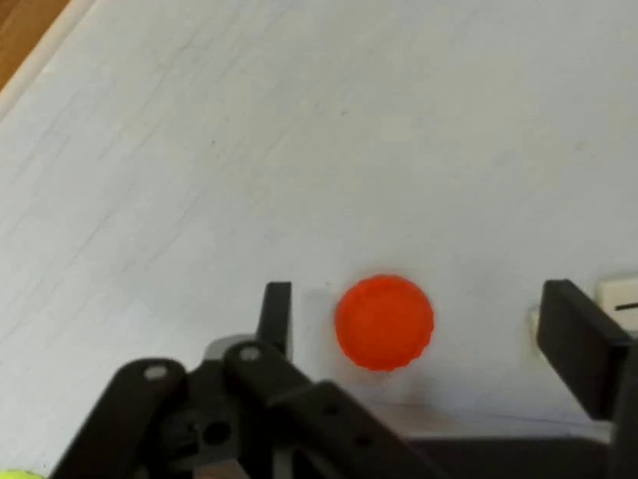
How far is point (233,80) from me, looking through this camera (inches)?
Around 6.3 in

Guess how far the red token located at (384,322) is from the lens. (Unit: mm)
Around 182 mm

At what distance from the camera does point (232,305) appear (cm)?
Around 18.0 cm

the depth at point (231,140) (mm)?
Around 165 mm

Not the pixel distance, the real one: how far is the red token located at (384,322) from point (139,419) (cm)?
Around 10.0 cm

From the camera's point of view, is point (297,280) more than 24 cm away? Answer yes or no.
No

